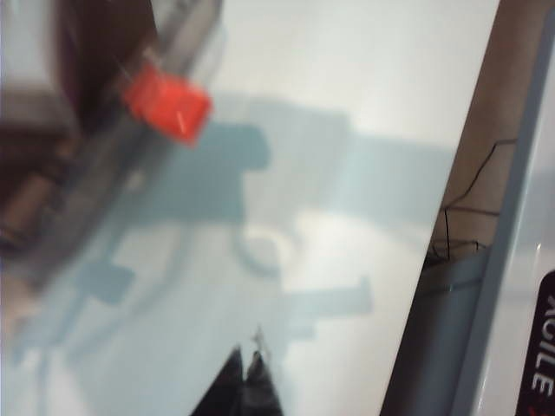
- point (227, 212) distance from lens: 23.5 cm.
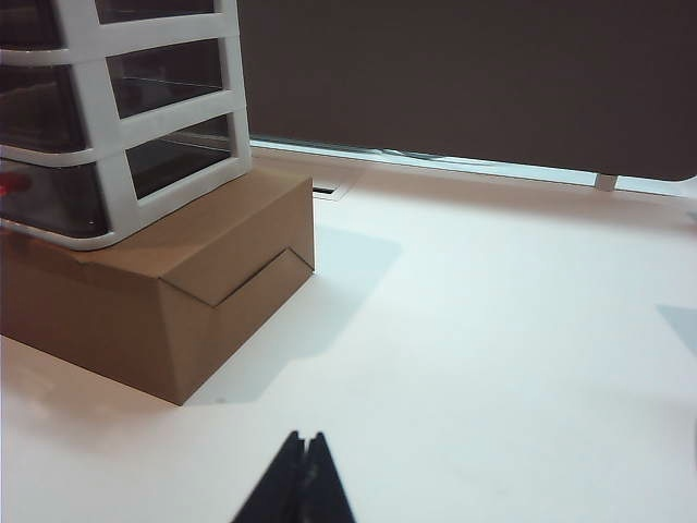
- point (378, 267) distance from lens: 45.0 cm.
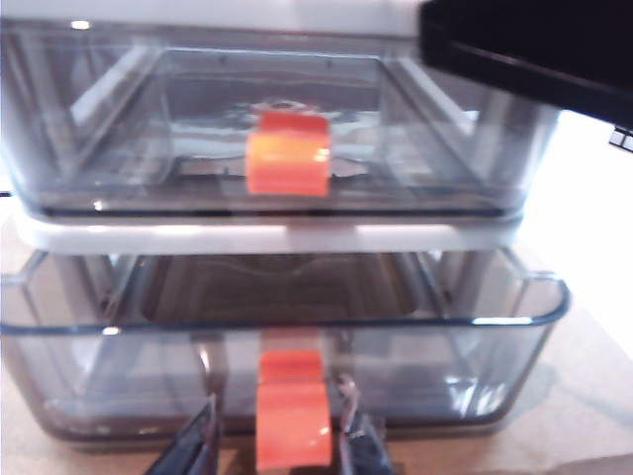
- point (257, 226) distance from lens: 10.1 cm.
